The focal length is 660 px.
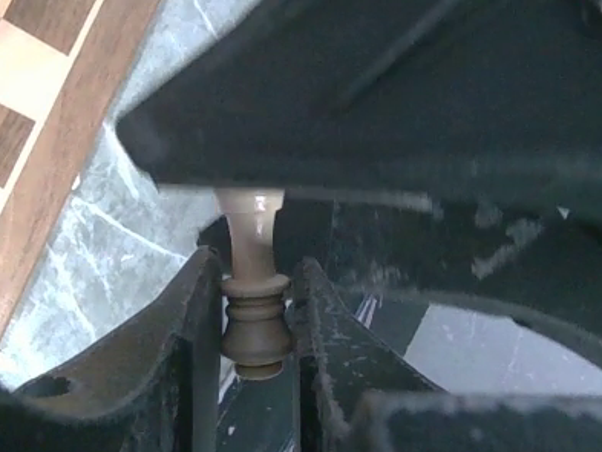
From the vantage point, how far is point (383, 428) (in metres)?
0.034

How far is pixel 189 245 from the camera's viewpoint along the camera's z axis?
35.0 cm

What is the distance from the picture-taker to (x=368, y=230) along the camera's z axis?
16.4cm

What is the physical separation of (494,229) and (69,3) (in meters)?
0.205

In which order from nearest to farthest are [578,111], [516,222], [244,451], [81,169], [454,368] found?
[578,111] < [516,222] < [81,169] < [244,451] < [454,368]

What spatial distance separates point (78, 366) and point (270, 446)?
32.4cm

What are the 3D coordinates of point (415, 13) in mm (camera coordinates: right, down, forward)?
(19, -36, 109)

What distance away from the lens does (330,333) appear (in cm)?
9.5

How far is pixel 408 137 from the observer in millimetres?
105

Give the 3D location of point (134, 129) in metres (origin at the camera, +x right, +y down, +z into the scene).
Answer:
(-0.029, -0.017, 0.114)

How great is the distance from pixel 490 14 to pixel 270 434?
12.70 inches

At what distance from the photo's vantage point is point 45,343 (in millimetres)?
310

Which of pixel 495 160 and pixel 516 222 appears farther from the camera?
pixel 516 222

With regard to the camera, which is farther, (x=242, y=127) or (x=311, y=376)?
(x=242, y=127)

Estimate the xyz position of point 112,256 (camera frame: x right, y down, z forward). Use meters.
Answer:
(-0.092, 0.015, 0.324)

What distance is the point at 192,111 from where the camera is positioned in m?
0.113

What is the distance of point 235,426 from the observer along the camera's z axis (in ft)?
1.224

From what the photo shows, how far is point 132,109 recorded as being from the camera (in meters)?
0.115

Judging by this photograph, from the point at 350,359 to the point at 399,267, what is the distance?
3.07 inches

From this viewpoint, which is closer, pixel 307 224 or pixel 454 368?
pixel 307 224

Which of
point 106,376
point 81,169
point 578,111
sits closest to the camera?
point 106,376

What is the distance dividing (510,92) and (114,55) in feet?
0.732

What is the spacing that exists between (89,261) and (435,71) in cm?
24.8
